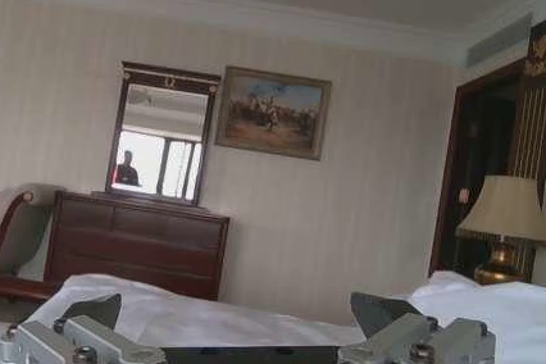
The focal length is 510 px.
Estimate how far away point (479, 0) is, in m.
3.228
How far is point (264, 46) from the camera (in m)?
3.833
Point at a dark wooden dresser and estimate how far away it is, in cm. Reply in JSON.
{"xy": [163, 245], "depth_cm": 331.2}
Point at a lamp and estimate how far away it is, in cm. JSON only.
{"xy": [505, 215], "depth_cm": 240.9}
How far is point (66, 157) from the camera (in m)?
3.809
